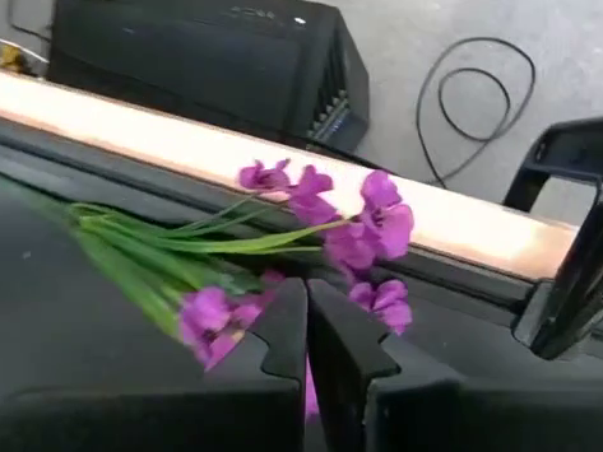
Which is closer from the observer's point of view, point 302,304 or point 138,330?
point 302,304

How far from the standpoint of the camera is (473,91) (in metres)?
0.88

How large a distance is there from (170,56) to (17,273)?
561mm

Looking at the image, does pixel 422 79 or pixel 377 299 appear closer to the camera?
pixel 377 299

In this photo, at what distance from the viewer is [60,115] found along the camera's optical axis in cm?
23.4

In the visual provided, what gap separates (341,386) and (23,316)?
0.981ft

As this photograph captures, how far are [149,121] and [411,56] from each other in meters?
0.81

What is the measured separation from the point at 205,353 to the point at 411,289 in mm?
96

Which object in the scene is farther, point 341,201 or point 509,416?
point 341,201

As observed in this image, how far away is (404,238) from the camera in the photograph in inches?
6.48

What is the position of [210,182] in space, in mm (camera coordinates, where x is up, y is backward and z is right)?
(23, -214, -48)

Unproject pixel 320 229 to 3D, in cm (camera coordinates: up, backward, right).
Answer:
(-0.2, -18.3, 0.8)

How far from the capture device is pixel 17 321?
0.939 ft

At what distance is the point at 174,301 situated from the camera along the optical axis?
0.20m

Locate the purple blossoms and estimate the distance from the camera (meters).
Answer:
[335,245], 0.182 meters

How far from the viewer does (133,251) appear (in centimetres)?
21.2

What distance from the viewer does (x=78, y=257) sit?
10.45 inches

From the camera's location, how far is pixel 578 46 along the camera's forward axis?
0.83 metres
